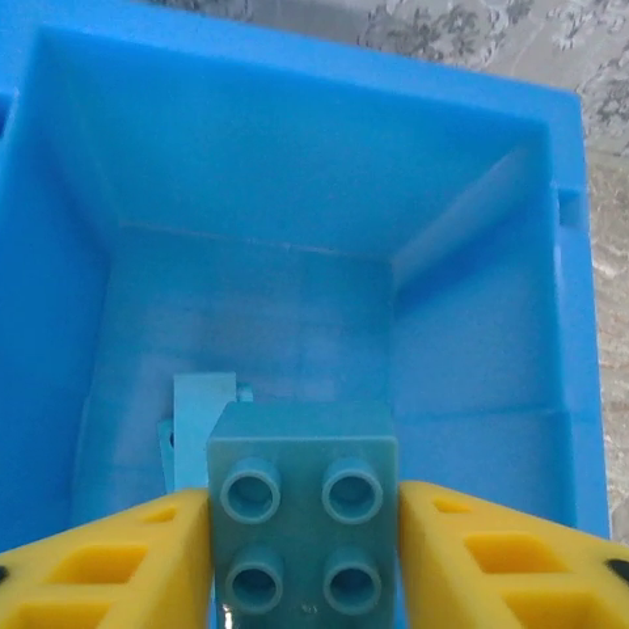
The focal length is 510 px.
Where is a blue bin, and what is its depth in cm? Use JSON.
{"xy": [182, 193], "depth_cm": 18.7}
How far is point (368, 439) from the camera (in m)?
0.083
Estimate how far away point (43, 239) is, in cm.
13.4
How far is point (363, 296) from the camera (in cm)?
23.2
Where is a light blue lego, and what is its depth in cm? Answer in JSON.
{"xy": [302, 472], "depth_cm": 8.3}
